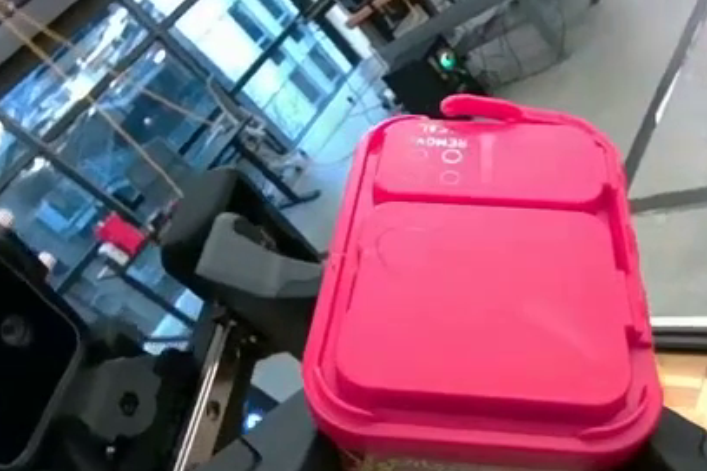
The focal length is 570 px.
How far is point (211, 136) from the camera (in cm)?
432.6
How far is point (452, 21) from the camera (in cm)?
334.7
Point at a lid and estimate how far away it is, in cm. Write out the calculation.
Location: (478, 287)
Edges: (325, 274), (641, 294)
Size in pixels = √((641 - 325)² + (294 - 274)²) = 317 px
True size ≈ 4.6 cm
Depth = focal length · true size / size in pixels = 570 · 4.6 / 317 = 8.3 cm
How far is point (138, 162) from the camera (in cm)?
410.8
